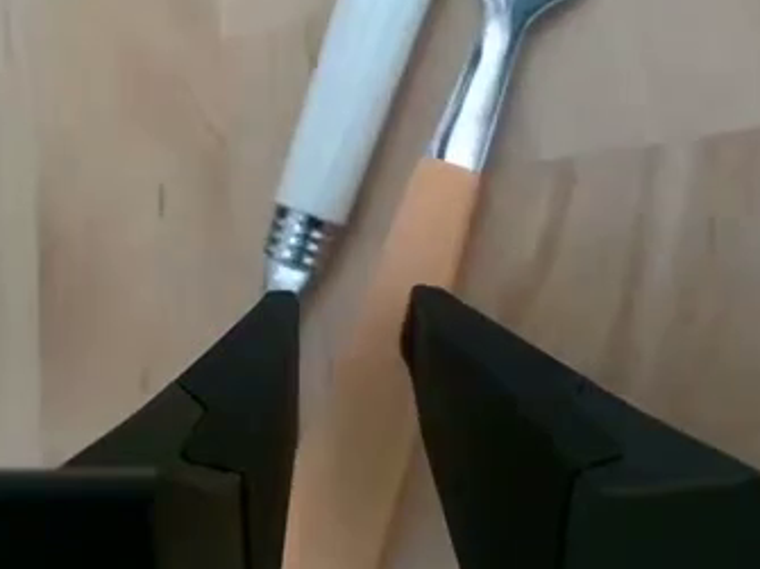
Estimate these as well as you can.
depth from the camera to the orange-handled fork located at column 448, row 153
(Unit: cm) 11.3 cm.
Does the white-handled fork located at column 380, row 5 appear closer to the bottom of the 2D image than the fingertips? No.
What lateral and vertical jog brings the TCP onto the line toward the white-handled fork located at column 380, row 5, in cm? Right: 0.3 cm; up: 4.2 cm.
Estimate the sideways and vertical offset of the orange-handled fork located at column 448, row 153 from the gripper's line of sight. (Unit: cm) Right: 1.3 cm; up: 2.1 cm.
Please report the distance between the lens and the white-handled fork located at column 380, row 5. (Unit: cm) 11.4 cm.
